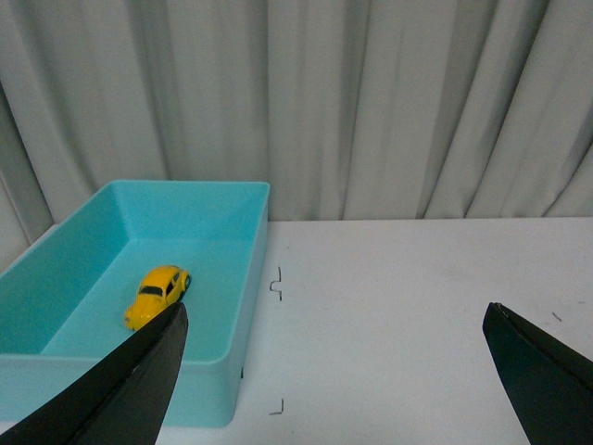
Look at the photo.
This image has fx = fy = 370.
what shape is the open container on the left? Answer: It's rectangular with rounded corners.
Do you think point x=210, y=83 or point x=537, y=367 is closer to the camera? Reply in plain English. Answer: It looks like point x=537, y=367 is nearer.
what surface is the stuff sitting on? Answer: A white tabletop.
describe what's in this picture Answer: A yellow toy car sits inside an open turquoise bin on a white table, with pale curtains behind and two dark gripper fingers at the lower edges.
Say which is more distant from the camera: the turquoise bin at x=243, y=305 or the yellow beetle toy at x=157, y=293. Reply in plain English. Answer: the yellow beetle toy
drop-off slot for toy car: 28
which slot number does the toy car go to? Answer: The toy car goes to slot 28.
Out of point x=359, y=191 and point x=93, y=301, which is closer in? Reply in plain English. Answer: point x=93, y=301
